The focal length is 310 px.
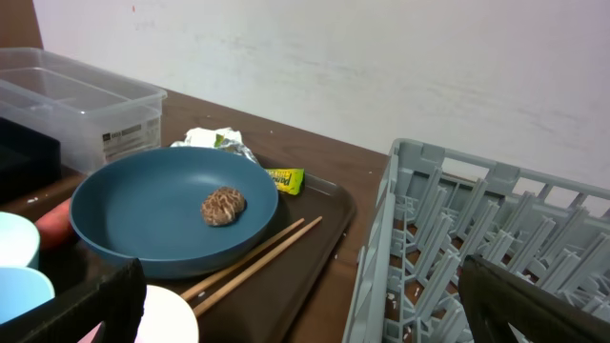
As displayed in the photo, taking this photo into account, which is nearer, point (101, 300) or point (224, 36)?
point (101, 300)

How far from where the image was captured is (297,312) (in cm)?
27.8

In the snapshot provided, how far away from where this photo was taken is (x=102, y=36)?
2.533 ft

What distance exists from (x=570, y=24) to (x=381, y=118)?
0.299m

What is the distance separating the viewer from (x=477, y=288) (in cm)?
8.2

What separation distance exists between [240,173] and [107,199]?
151 millimetres

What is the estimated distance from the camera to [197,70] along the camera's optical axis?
70.5 centimetres

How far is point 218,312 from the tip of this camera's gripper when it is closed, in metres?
0.205

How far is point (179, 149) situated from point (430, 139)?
17.17 inches

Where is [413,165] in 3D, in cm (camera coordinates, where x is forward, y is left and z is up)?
(43.4, -15.6, 0.7)

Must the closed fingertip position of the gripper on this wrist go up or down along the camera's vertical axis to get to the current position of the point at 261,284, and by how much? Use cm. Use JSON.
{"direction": "down", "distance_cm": 7.6}

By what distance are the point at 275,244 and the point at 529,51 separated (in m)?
0.476

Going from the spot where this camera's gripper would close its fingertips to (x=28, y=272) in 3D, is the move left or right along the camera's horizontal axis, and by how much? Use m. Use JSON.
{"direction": "left", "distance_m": 0.157}

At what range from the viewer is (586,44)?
1.450 ft

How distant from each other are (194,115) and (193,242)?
15.04 inches

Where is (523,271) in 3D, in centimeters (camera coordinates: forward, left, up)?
(35.4, -25.6, -11.7)

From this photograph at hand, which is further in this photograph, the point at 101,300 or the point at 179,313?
the point at 179,313

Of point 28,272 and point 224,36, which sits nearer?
point 28,272

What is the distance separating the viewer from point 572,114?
0.481 m

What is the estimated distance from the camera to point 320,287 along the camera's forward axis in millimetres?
307

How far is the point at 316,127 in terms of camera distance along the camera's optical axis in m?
0.652

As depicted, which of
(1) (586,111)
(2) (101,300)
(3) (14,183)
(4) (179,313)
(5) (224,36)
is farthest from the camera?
(5) (224,36)

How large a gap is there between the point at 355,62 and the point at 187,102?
383 mm

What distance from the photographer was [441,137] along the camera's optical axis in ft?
1.861

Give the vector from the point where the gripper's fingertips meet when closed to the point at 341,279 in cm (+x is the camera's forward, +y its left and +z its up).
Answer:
(22.5, -4.1, -7.9)

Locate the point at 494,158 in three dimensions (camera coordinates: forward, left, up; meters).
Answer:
(0.547, -0.342, 0.020)

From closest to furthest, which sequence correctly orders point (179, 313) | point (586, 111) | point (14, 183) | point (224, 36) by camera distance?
1. point (179, 313)
2. point (14, 183)
3. point (586, 111)
4. point (224, 36)
